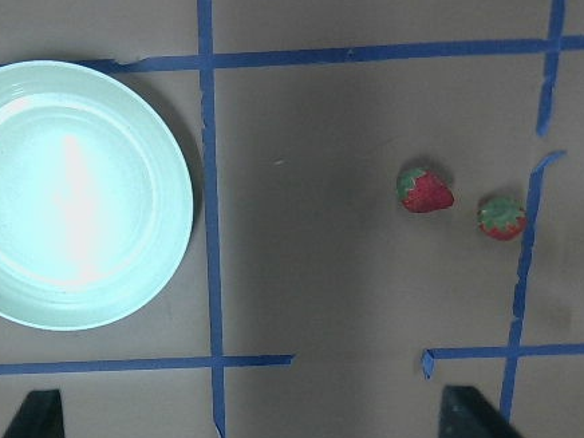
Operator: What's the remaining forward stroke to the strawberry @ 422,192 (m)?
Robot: Roughly 0.288 m
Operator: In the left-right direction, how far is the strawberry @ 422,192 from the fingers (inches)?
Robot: Right: 5.2 in
